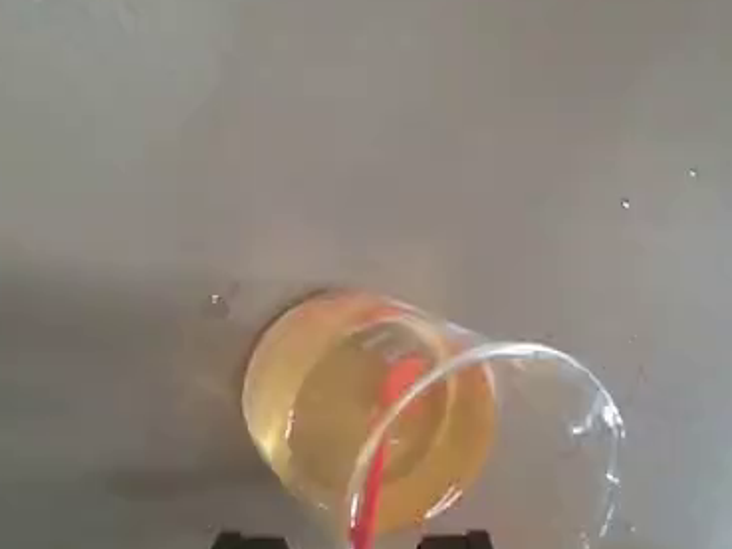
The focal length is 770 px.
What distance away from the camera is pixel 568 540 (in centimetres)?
19.6

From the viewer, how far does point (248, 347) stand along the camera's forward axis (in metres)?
0.246

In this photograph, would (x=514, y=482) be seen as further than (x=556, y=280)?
No

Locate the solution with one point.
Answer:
(358, 409)

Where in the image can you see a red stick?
(369, 490)

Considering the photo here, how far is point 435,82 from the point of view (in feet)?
0.847

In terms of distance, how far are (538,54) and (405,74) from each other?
5.3 centimetres

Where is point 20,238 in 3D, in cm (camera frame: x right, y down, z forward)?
(-9.4, -0.9, 21.6)

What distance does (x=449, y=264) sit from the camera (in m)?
0.271

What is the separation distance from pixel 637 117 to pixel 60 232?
210mm

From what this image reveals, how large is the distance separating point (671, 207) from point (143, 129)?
206 mm

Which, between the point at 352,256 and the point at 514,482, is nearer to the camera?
the point at 514,482

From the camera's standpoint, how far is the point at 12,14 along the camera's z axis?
0.207 metres

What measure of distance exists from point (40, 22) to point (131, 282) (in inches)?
2.88

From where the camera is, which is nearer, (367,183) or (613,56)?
(367,183)

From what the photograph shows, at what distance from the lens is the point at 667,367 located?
0.323 meters

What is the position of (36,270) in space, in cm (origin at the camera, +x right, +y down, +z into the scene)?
(-9.1, -0.1, 21.8)

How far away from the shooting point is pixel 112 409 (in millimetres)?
232

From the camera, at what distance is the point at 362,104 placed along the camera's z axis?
9.80 inches
